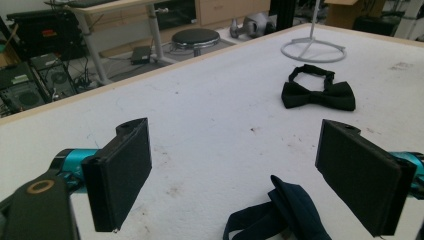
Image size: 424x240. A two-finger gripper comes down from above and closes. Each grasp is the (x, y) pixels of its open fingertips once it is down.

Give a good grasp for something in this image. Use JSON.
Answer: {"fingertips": [[314, 90], [316, 110]]}

